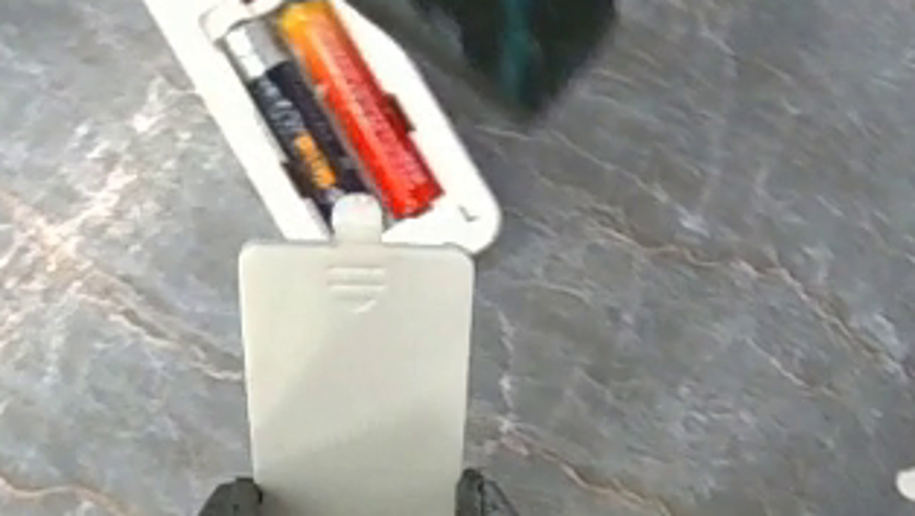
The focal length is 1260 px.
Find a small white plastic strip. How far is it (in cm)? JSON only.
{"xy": [359, 301], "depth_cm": 13.1}
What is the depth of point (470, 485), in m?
0.142
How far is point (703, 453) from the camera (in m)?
0.243
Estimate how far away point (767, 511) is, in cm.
24.2
